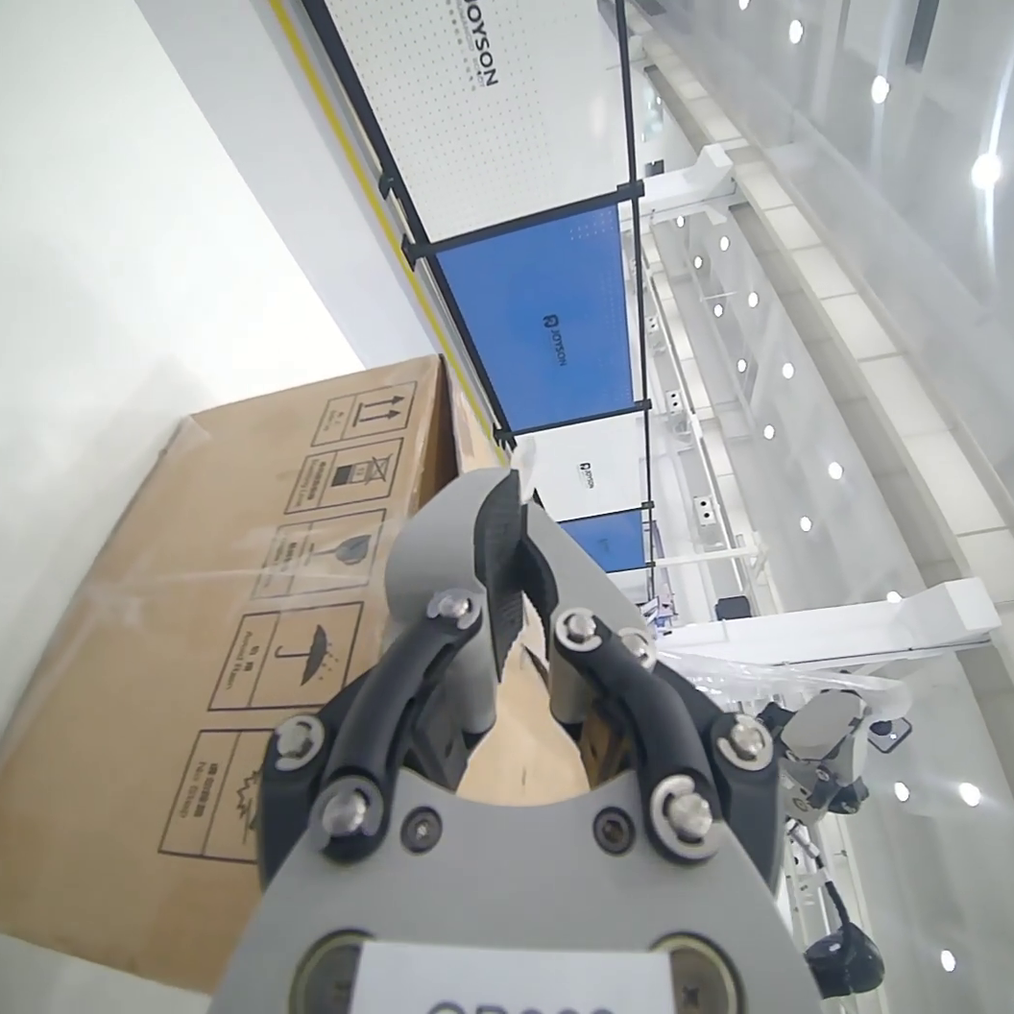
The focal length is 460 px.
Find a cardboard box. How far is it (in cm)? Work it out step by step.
Location: (233, 600)
Edge pixels: (65, 951), (349, 375)
Size in the image = sqrt((349 - 65)**2 + (951 - 375)**2) = 642 px
Real size ~ 22.7 cm
Depth = focal length * real size / size in the image = 460 * 22.7 / 642 = 16.3 cm
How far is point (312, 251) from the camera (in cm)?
147.5
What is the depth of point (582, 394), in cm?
309.9
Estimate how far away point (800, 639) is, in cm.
638.8
